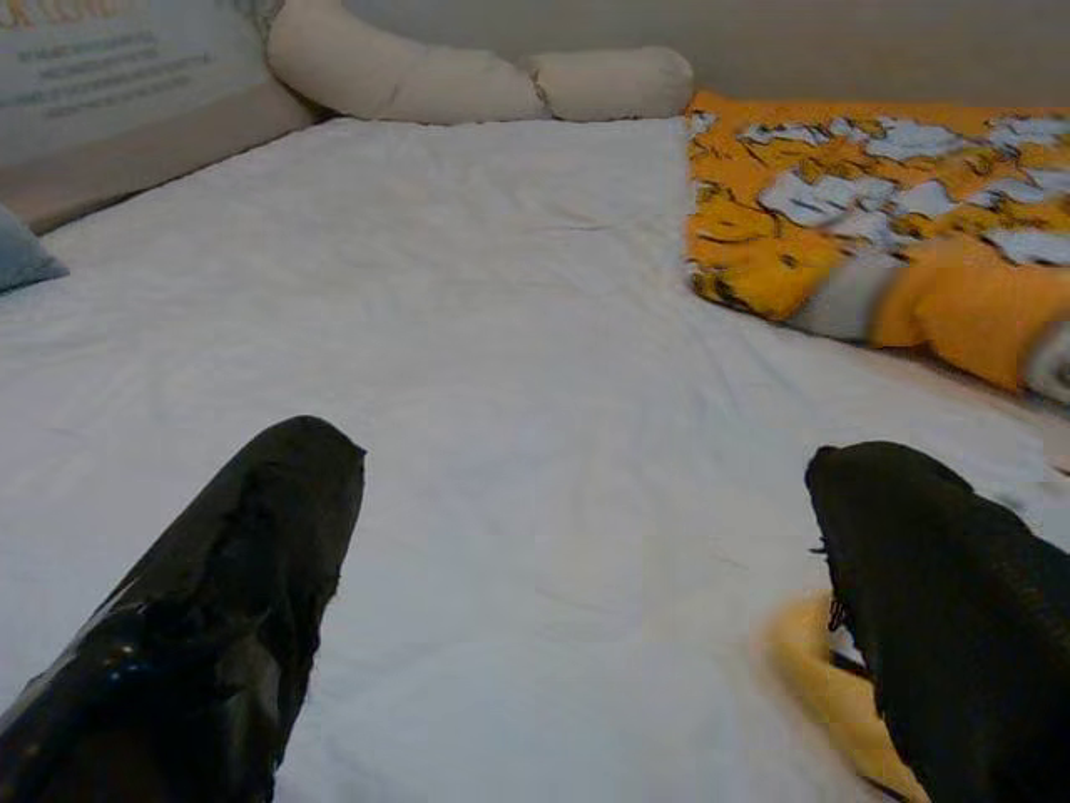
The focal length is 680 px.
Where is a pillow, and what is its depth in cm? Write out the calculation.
Pixel: (647, 82)
Edges: (540, 89), (692, 79)
Apparent size = √((692 - 540)² + (89 - 79)²) = 152 px
Physical size ≈ 25.6 cm
Distance = focal length · physical size / apparent size = 680 · 25.6 / 152 = 114.5 cm
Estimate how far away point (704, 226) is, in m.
0.662
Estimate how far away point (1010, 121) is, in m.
0.961
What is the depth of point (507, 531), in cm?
34.6
